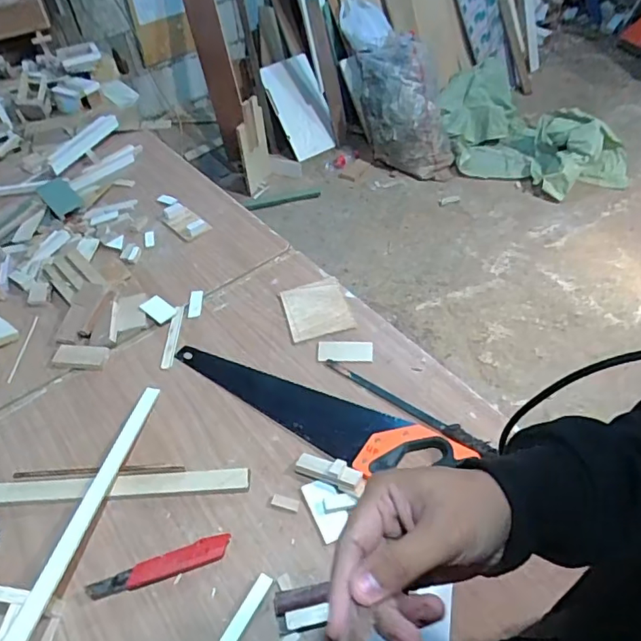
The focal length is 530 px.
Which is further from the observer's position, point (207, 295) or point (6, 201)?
point (6, 201)

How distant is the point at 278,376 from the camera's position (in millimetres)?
889

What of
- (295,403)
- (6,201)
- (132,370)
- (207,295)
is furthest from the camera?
(6,201)

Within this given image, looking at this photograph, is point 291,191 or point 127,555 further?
point 291,191

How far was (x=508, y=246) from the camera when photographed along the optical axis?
2.145 m

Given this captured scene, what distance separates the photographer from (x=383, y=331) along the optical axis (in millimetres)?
937

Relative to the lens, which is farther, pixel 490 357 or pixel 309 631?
pixel 490 357

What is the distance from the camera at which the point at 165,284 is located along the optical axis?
109.1cm

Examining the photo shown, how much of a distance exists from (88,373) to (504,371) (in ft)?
4.387

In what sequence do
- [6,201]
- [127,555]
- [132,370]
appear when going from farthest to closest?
[6,201] > [132,370] > [127,555]

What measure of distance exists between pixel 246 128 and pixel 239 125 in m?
0.039

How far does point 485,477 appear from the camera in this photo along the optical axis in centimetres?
31.8

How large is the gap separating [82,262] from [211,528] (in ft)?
2.201

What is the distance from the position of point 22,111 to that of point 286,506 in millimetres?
1686

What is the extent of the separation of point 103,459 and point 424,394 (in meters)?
0.506

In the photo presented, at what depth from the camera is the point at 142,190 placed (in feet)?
4.455

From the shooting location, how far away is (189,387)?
89.9 cm

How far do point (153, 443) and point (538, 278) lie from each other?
1.677 metres

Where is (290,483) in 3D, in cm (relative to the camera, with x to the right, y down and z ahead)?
(-4.3, 23.4, 76.2)

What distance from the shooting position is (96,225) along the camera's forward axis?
1250 mm

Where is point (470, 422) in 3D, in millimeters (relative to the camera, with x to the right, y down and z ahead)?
(227, 154, 798)

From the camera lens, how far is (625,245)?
2156 millimetres

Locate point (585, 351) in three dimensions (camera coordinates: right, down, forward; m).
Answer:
(0.896, 0.104, 1.787)
